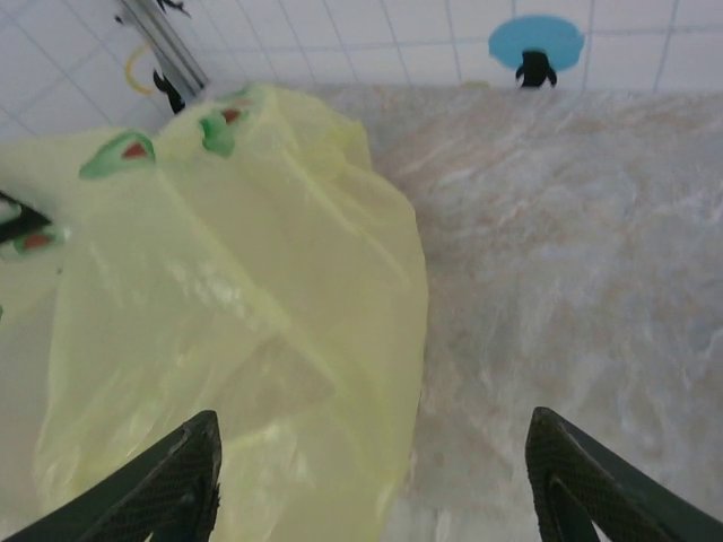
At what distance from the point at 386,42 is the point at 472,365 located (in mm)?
387

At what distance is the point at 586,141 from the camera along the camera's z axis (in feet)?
1.202

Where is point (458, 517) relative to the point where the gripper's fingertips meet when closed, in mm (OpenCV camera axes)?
(50, 104, 152)

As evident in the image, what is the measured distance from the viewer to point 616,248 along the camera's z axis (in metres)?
0.303

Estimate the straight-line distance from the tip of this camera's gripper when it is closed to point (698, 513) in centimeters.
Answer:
5.6

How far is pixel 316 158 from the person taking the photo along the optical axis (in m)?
0.321

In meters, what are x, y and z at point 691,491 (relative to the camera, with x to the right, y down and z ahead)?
(0.162, 0.109, 0.217)

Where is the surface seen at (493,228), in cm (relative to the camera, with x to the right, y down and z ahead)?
(10.1, -3.4, 35.1)

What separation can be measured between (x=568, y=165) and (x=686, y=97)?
0.359ft

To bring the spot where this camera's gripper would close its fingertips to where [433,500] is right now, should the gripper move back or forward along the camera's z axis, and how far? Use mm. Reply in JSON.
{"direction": "forward", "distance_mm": 162}

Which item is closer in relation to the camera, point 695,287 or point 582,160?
point 695,287

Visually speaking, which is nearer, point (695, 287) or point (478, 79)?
point (695, 287)

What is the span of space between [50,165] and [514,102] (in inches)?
15.05

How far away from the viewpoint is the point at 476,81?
48.3cm

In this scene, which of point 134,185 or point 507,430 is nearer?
point 134,185

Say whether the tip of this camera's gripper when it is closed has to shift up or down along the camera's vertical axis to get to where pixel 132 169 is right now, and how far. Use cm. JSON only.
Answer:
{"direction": "up", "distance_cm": 8.7}

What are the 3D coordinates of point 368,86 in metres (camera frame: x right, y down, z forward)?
(0.004, -0.225, 0.536)

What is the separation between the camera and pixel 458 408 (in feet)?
0.923

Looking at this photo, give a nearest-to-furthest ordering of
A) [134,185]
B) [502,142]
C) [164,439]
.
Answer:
1. [164,439]
2. [134,185]
3. [502,142]

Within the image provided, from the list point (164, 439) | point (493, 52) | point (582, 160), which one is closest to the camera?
point (164, 439)

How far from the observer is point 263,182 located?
288mm

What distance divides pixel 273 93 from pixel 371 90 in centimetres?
22.9

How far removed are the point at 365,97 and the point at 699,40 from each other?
32.1 centimetres

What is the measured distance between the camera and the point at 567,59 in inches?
16.18

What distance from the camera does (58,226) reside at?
230mm

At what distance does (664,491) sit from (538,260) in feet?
0.905

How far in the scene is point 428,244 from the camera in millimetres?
365
